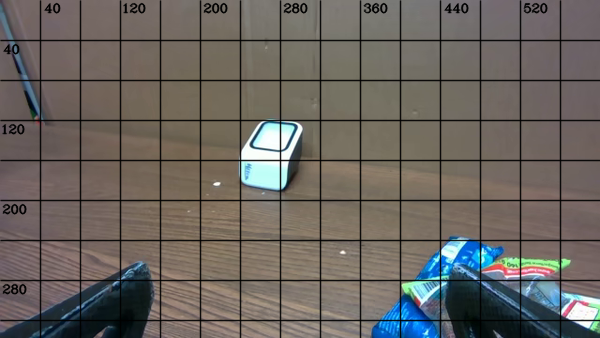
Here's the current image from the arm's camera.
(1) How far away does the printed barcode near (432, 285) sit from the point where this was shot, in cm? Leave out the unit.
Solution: 27
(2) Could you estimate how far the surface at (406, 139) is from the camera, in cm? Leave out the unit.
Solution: 59
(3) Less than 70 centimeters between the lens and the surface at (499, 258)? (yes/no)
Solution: Yes.
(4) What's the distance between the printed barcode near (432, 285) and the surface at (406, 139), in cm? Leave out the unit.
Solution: 36
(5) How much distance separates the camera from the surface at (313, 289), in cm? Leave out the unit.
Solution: 33
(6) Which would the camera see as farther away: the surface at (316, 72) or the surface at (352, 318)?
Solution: surface at (316, 72)
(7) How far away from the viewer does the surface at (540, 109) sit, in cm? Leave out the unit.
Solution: 50
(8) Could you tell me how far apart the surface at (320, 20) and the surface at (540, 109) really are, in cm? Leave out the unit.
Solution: 40
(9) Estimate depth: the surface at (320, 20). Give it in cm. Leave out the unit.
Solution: 55
